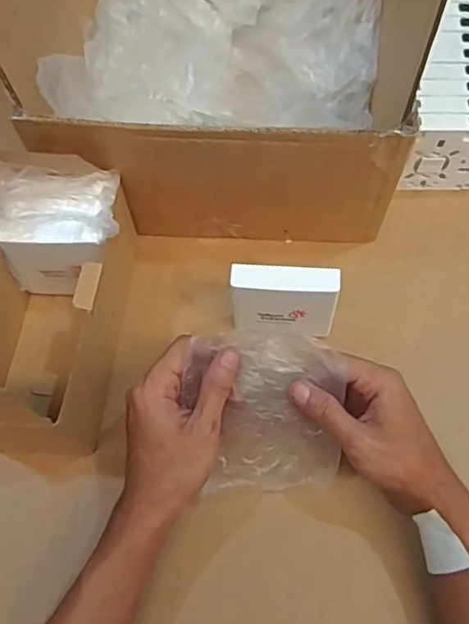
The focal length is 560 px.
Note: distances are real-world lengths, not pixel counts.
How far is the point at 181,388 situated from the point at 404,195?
33.0 centimetres

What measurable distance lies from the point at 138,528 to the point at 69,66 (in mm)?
373

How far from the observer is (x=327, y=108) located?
573 mm

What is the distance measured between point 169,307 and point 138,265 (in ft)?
0.18

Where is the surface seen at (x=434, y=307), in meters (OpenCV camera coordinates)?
(0.194, -0.004, 0.530)

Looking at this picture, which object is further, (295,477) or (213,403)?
(295,477)

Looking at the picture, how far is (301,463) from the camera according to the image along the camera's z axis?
0.43 meters

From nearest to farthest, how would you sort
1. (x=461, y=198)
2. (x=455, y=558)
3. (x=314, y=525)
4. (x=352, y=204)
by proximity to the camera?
1. (x=455, y=558)
2. (x=314, y=525)
3. (x=352, y=204)
4. (x=461, y=198)

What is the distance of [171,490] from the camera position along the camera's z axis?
1.243 feet

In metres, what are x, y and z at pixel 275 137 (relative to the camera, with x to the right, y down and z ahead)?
(0.031, -0.132, 0.424)

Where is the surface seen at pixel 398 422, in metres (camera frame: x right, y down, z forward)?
(0.113, 0.077, 0.381)

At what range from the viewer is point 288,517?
0.44 m

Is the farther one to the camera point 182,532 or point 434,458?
point 182,532

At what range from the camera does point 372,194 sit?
1.561ft

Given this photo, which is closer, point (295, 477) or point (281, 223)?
point (295, 477)

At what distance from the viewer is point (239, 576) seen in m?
0.43

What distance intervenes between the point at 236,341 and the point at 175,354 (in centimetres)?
4.5

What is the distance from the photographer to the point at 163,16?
1.658ft

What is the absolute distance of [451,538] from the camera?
0.37m

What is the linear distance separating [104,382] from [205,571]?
178 millimetres

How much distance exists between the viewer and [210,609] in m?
0.42

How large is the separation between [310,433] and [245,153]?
0.22 metres

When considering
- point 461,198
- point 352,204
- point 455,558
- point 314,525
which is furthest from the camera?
point 461,198
